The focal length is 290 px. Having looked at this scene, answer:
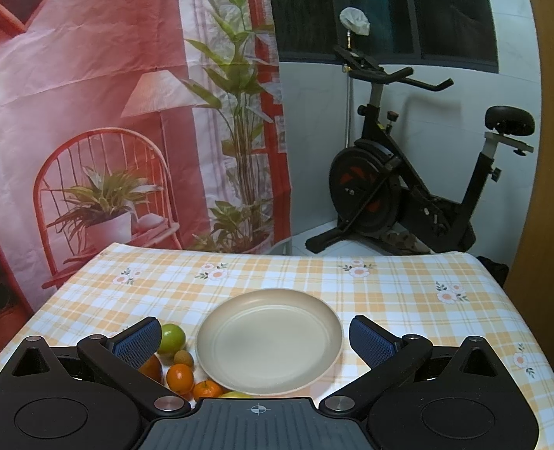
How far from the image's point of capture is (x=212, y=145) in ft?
2.911

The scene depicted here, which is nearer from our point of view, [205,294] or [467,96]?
[205,294]

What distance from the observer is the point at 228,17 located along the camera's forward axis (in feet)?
2.538

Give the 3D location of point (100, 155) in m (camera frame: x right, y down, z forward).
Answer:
(-0.452, -0.191, 0.637)

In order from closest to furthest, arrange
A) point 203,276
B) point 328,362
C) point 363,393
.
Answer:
point 363,393, point 328,362, point 203,276

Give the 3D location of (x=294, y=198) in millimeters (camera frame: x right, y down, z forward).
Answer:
(97, -148, 1584)

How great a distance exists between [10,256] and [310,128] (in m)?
1.462

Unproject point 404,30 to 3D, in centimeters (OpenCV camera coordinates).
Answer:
(74.7, -113.2, 126.6)

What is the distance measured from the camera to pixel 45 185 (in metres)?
0.543

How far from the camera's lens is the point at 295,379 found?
31.3cm

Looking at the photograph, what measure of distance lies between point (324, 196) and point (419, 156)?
621 mm

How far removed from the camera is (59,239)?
0.603 metres

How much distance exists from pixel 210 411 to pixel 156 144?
81.8 centimetres

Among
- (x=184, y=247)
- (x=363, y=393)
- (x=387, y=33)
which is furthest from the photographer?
(x=387, y=33)

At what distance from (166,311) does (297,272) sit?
0.245 meters

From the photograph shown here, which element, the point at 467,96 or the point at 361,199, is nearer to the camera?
the point at 467,96

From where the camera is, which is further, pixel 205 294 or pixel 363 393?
pixel 205 294

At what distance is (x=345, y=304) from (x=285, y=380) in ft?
0.560

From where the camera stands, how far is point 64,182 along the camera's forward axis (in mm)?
583

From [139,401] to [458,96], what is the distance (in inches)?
58.76

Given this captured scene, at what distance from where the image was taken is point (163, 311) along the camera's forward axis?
44.5 centimetres

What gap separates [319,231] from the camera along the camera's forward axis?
171.7 cm

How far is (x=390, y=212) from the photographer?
4.324ft
